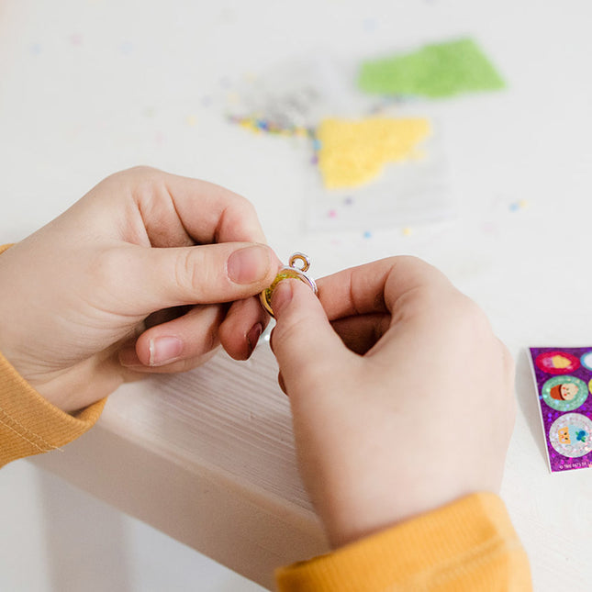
Q1. depth from camera for the small gold ring at (288, 274)
A1. 11.2 inches or so.

